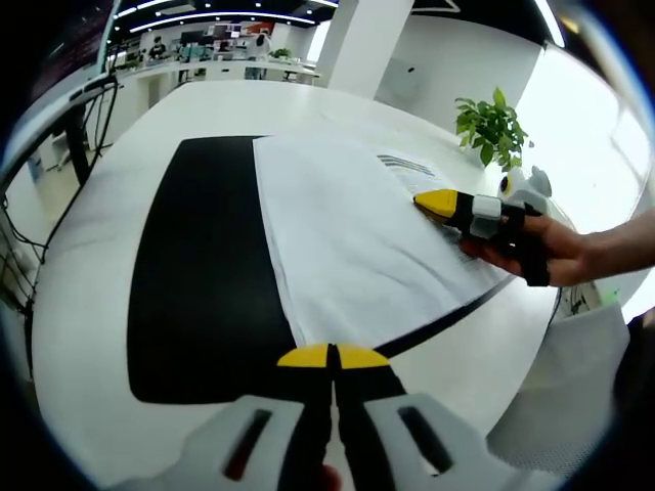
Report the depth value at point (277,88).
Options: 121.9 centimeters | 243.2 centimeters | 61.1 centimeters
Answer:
61.1 centimeters
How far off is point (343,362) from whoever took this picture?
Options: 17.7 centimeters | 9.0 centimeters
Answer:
9.0 centimeters
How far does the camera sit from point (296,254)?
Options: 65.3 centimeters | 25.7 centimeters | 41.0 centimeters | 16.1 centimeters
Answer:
16.1 centimeters
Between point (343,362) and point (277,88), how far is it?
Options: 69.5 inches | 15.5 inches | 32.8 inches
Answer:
32.8 inches
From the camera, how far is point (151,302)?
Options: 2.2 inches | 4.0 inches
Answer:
4.0 inches
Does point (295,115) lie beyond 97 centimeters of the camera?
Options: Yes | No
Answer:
No
